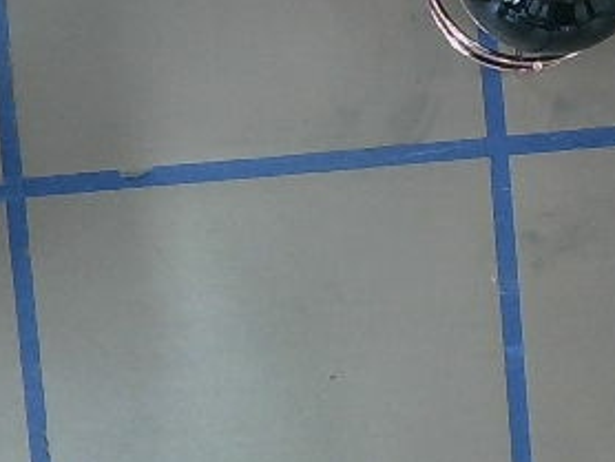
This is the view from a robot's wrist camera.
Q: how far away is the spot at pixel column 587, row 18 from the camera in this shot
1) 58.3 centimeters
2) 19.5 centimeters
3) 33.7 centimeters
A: 3
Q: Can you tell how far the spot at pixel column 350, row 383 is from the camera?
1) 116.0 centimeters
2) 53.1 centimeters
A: 2
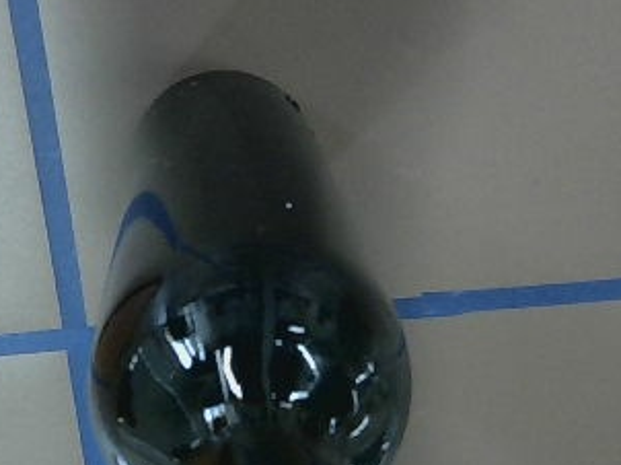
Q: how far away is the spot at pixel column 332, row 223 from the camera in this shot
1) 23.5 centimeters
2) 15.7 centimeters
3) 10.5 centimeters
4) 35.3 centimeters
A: 1
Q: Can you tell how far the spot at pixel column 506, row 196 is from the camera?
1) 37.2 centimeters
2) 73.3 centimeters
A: 1
